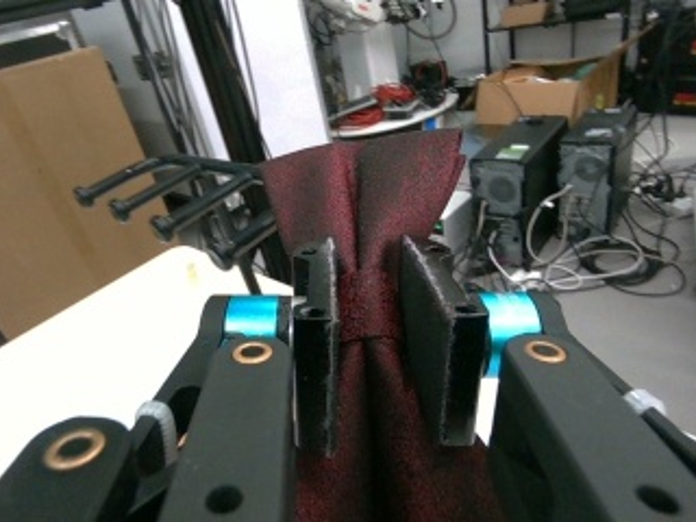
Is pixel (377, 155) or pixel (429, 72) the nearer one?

pixel (377, 155)

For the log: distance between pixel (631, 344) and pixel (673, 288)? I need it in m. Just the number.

0.28

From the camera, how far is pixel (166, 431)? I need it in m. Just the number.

0.07

